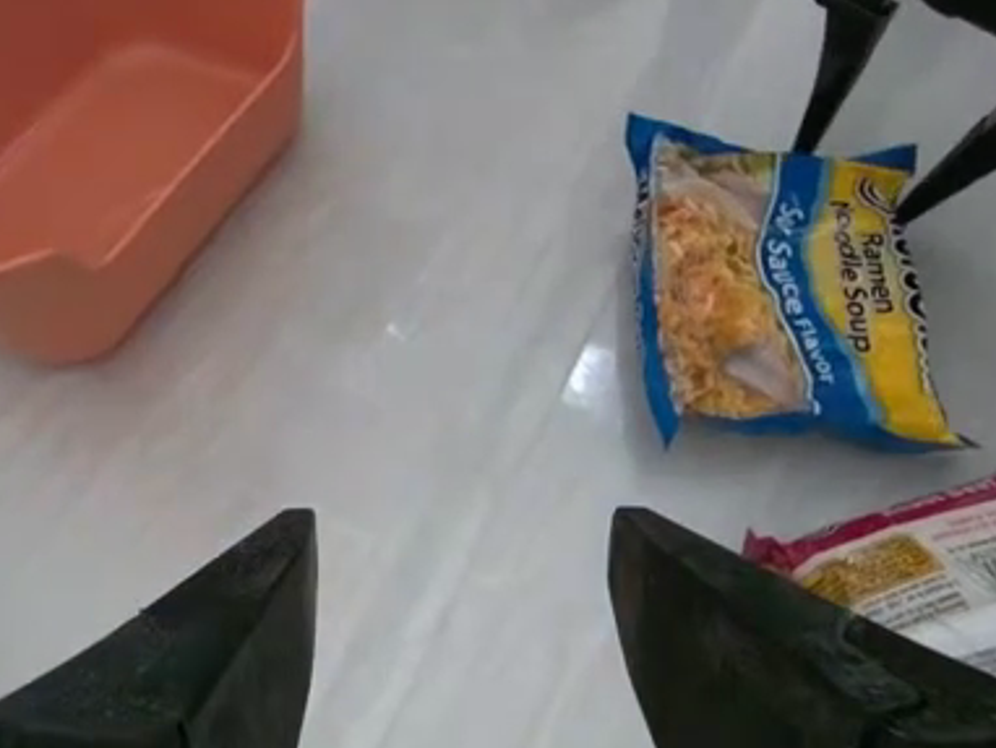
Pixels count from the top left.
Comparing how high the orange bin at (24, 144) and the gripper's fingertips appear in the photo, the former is higher.
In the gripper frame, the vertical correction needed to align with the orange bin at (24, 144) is 3.8 centimetres up.
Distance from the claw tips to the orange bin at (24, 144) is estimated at 36.6 centimetres.
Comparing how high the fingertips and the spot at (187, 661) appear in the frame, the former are higher.
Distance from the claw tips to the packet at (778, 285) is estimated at 23.4 centimetres.
